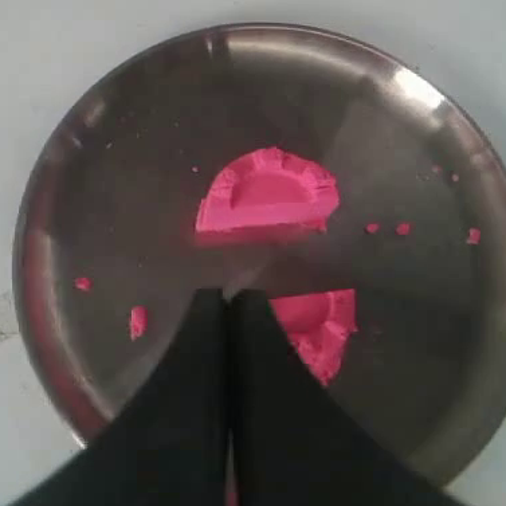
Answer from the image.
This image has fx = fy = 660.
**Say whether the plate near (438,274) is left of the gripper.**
Nope

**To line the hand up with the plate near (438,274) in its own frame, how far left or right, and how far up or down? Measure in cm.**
11.1 centimetres to the right; 10.4 centimetres down

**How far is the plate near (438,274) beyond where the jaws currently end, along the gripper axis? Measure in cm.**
20.1 centimetres

